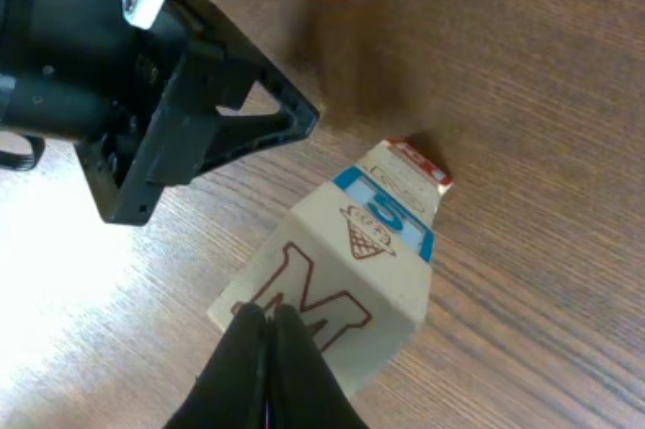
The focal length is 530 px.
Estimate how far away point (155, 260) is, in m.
0.303
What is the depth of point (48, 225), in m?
0.344
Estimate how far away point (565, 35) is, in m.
0.208
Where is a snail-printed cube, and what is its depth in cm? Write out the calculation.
Location: (338, 266)
Endpoints: (289, 214), (421, 324)
Apparent span = √((421 − 289)² + (324 − 214)²) = 172 px
Real span ≈ 3.2 cm
Depth = focal length × real span / apparent span = 530 × 3.2 / 172 = 9.9 cm
